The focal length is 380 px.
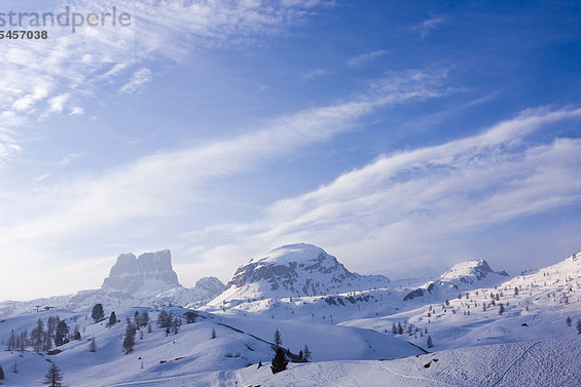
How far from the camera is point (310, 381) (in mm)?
41926

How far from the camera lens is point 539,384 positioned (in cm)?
2951

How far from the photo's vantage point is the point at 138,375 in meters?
76.9

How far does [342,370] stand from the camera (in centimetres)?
4555

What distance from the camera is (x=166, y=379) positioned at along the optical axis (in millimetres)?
61683

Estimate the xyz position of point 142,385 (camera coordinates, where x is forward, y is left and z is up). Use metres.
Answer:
(55.88, 21.97, -28.47)

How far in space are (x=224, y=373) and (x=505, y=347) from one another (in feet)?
138

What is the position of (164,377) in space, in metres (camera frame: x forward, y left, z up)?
(70.74, 23.75, -34.49)

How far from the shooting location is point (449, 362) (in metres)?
36.8

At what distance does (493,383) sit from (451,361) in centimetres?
592

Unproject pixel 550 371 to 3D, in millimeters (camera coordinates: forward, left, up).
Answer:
(30908, -21152, -14456)

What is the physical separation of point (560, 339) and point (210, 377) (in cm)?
4667

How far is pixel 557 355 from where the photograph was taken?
33.0m

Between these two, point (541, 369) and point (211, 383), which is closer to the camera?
point (541, 369)

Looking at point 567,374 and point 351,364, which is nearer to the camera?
point 567,374

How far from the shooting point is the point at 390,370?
133 ft

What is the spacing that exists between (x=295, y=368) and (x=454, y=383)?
924 inches

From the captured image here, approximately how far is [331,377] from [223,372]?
2647 cm

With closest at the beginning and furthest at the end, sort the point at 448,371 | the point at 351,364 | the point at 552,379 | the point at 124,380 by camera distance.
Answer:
the point at 552,379
the point at 448,371
the point at 351,364
the point at 124,380

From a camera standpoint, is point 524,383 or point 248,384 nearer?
point 524,383

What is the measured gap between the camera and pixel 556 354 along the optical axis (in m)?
33.3

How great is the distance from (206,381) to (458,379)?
3712cm

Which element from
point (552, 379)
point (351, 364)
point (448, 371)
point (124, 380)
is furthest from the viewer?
point (124, 380)
